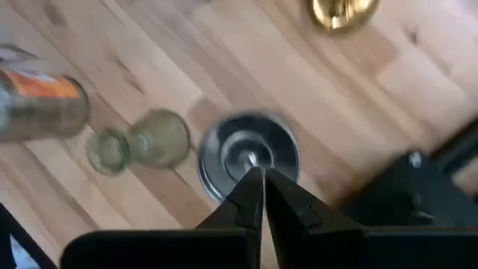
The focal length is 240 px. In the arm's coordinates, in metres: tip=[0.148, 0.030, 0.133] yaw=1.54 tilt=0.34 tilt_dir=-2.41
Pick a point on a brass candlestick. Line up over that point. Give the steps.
Brass candlestick: at (340, 15)
Where the gripper would land: (287, 137)
Error right in the image ≈ 0.047 m
Error up in the image ≈ 0.117 m
Image right, in the arm's axes = (cos(yaw), sin(yaw)) = (cos(1.54), sin(1.54)) = (0.031, 1.000)
Image up, in the arm's axes = (-sin(yaw), cos(yaw)) = (-1.000, 0.031)
Move = error right · image right + error up · image up = 0.047 · (0.031, 1.000) + 0.117 · (-1.000, 0.031) = (-0.116, 0.051) m
Goal = tip + move = (0.148, 0.030) + (-0.116, 0.051) = (0.032, 0.081) m
Length of the move = √((-0.116)² + 0.051²) = 0.127 m
Lined up already (within 0.02 m)? 0.127 ≥ 0.02, so no
